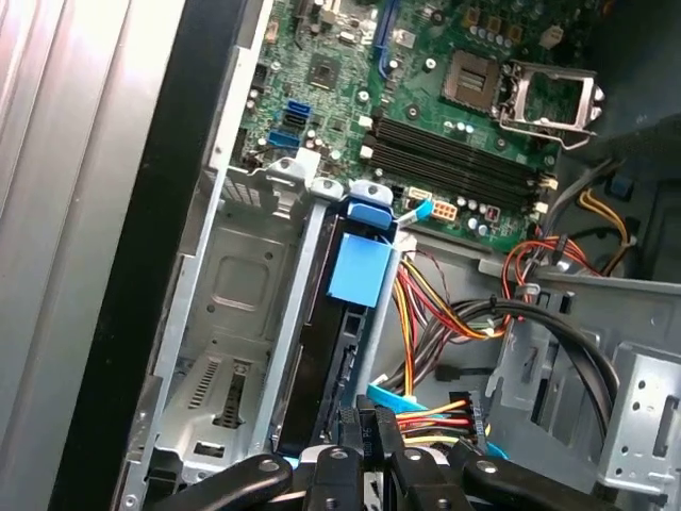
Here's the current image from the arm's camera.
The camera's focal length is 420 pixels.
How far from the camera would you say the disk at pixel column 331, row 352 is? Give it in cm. 17.1 cm
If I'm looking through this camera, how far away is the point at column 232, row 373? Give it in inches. 10.8 in
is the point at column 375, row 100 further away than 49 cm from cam no
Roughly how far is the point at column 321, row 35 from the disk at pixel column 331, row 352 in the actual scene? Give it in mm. 237 mm
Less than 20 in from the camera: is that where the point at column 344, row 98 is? yes
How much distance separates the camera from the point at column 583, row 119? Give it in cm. 30.8 cm
